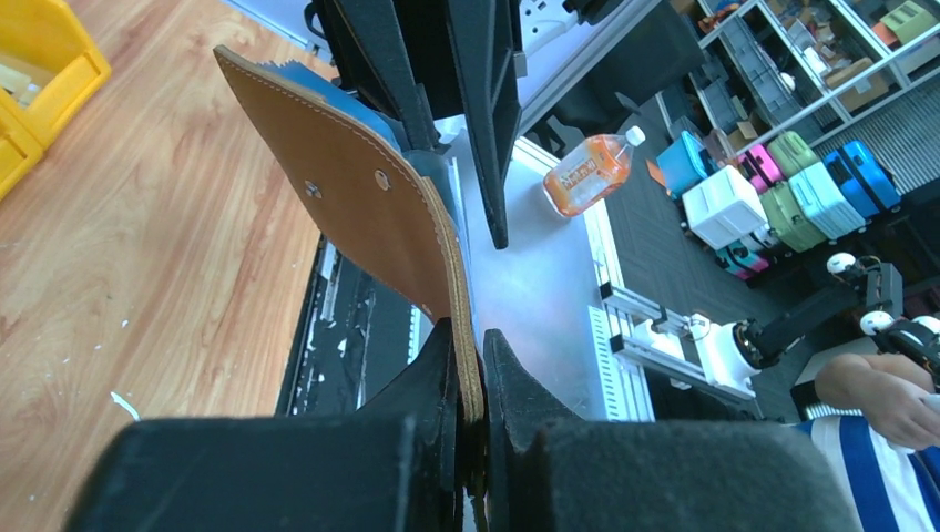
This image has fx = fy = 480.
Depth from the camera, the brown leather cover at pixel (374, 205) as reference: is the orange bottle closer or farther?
Farther
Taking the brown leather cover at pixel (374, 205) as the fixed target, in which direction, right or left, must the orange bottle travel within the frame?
Left
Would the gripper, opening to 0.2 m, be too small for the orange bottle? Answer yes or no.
No
